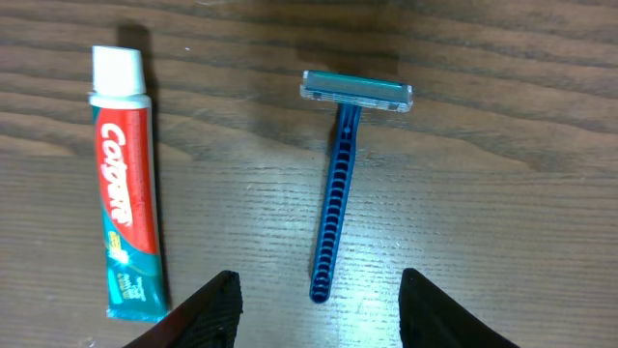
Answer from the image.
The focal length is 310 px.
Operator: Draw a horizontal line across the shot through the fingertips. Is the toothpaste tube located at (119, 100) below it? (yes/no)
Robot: No
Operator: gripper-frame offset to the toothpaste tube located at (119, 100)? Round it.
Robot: 0.08 metres left, 0.04 metres up, 0.05 metres forward
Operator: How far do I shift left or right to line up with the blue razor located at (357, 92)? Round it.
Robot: 0.02 metres right
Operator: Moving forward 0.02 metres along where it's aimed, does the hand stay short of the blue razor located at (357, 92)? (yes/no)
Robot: Yes
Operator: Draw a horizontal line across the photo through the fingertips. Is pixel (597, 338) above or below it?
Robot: Below
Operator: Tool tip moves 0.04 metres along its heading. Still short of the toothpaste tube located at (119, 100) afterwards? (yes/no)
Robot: Yes
